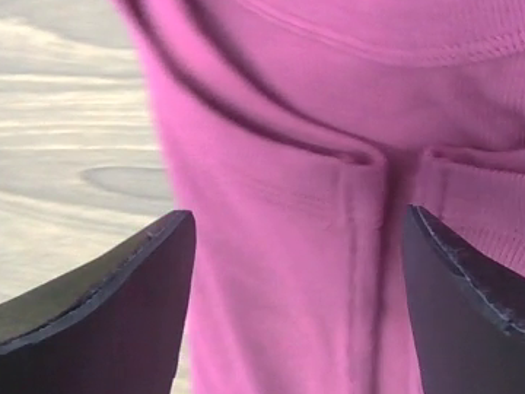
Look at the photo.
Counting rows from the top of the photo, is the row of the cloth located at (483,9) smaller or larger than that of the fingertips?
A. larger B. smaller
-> B
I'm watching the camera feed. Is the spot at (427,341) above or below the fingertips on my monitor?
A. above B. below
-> B
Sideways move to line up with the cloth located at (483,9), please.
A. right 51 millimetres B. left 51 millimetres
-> A
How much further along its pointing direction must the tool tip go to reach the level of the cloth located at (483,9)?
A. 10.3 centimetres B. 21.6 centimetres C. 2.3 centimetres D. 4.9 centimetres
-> D
